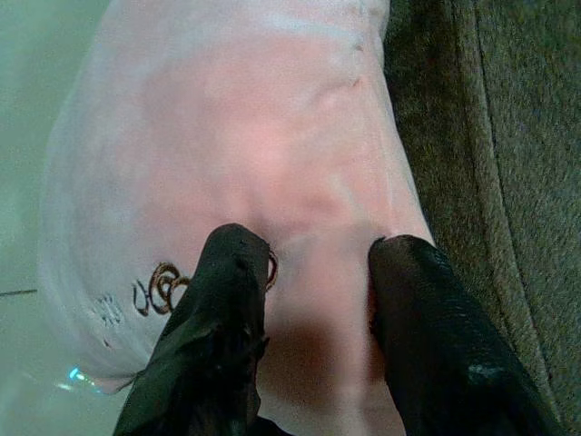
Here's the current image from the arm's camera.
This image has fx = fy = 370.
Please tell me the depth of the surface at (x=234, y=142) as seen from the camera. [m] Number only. 0.112
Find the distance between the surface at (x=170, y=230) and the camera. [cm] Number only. 12.1
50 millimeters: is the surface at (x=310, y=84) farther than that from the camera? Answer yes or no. yes
